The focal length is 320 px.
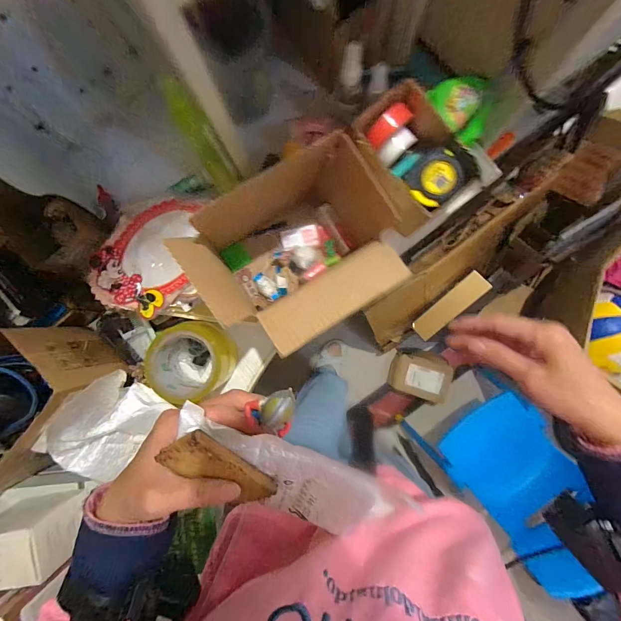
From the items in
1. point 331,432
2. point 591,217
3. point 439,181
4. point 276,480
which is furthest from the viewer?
point 591,217

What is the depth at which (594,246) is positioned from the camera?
0.808 meters

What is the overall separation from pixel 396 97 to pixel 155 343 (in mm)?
427

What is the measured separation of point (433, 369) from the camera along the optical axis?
1.130m

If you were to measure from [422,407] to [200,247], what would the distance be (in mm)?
1056

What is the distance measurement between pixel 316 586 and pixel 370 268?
28.1 cm

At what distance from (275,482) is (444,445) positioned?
96.1 centimetres

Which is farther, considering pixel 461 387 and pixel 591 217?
pixel 461 387

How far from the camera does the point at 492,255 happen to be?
923 mm

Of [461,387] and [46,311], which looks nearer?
[46,311]

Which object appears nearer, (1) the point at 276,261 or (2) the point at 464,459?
(1) the point at 276,261

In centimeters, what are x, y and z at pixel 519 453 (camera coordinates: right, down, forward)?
(55.8, 38.2, 86.1)

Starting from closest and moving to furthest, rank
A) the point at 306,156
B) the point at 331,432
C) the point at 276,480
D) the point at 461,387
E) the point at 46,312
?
1. the point at 276,480
2. the point at 306,156
3. the point at 46,312
4. the point at 331,432
5. the point at 461,387

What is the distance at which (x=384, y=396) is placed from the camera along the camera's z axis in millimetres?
1229

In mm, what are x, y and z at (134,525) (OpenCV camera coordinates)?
(-133, 162, 243)

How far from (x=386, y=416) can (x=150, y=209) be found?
106.8cm

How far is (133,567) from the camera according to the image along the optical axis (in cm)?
26.5

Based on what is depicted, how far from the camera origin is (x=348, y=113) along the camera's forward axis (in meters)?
0.419

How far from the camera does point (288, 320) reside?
342 millimetres

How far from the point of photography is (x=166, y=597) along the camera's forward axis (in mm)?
267

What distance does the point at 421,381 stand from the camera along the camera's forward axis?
115.2 cm

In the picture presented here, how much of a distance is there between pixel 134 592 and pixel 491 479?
0.950 metres

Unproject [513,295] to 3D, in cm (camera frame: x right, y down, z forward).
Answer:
(64.8, -4.9, 102.7)
